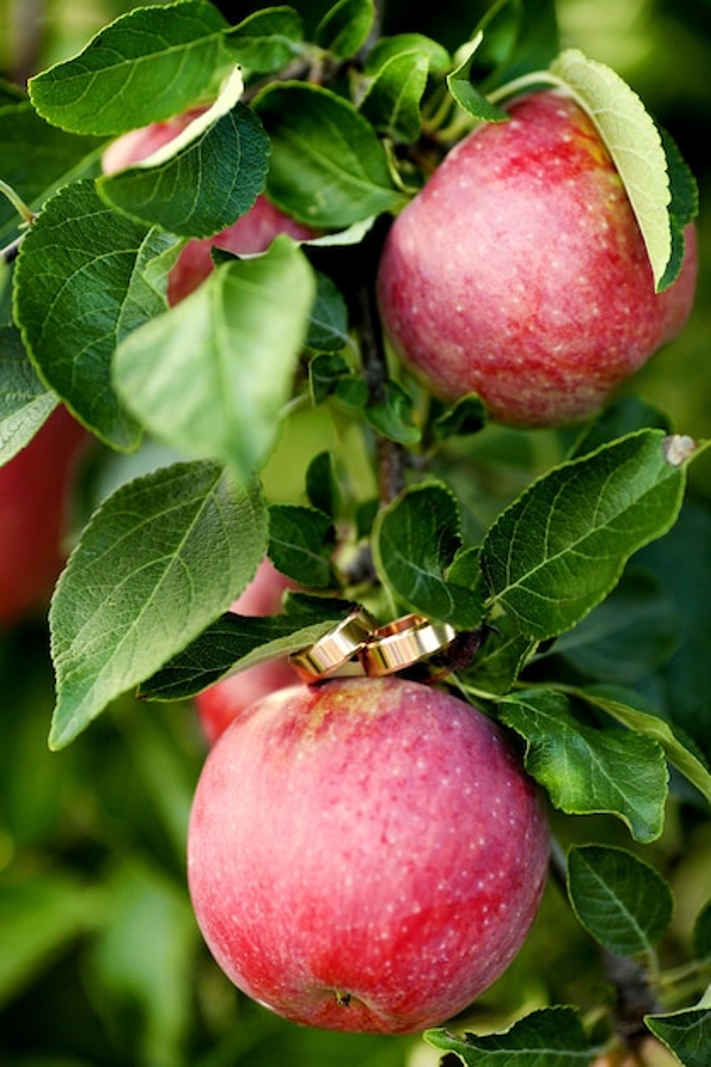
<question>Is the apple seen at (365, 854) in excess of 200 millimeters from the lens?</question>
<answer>Yes</answer>
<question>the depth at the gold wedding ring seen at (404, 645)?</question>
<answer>421 millimeters</answer>
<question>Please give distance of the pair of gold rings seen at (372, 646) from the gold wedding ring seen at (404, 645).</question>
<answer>7 millimeters</answer>
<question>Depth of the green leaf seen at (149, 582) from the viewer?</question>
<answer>406 millimeters</answer>
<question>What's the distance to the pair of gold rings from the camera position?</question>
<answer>423 millimeters</answer>
